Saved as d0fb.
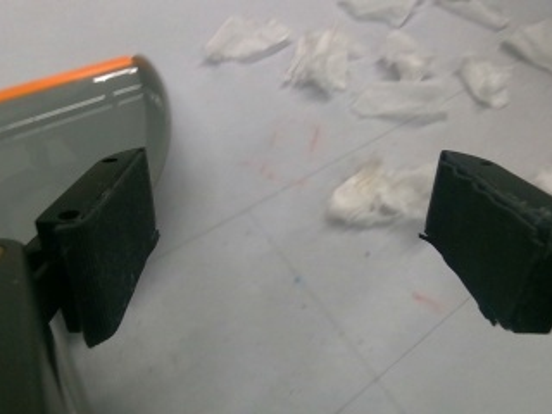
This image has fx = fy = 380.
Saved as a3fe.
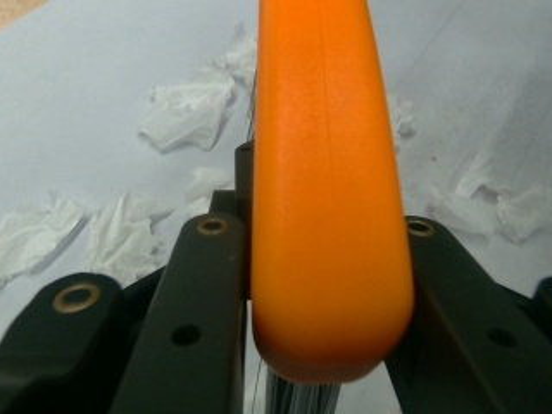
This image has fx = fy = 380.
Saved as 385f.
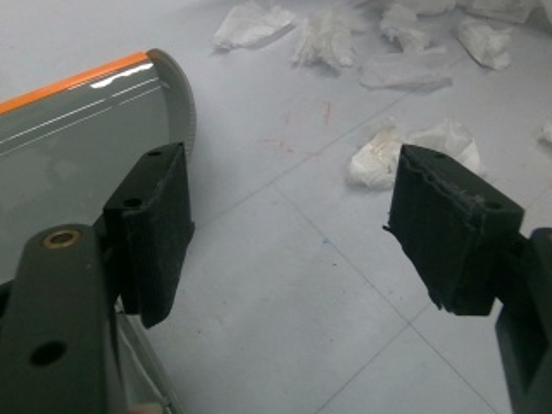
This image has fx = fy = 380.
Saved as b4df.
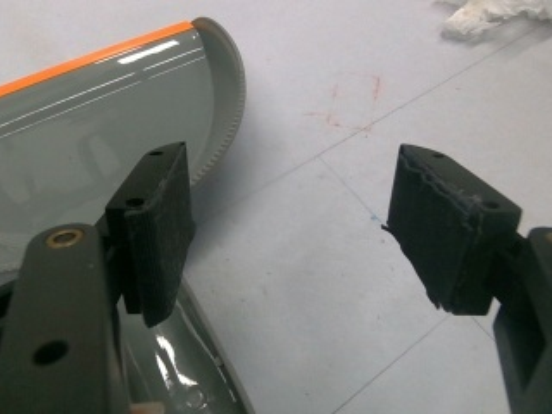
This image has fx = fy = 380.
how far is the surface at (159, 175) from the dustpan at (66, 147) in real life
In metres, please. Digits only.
0.132
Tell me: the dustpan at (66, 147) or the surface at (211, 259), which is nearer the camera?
surface at (211, 259)
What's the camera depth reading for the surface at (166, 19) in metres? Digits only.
0.248
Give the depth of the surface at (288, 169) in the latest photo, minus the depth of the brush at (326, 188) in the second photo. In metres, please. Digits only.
0.115
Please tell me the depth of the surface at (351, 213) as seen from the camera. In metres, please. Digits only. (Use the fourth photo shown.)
0.173
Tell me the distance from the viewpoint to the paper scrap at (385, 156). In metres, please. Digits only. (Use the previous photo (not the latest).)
0.197
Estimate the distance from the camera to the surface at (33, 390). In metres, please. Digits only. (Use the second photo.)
0.045
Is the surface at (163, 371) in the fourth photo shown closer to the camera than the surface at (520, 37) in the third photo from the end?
Yes
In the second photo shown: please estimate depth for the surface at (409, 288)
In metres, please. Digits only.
0.067
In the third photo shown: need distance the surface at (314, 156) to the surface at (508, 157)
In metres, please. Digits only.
0.105
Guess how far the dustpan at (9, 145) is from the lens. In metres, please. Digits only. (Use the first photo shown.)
0.192
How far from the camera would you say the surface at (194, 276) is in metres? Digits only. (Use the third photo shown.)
0.167
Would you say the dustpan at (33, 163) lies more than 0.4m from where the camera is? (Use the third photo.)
No
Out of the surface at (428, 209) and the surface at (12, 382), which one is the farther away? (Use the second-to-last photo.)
surface at (428, 209)
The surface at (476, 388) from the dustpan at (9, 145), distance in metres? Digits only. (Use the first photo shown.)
0.246
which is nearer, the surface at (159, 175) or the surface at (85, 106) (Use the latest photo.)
surface at (159, 175)
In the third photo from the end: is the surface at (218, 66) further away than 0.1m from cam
Yes
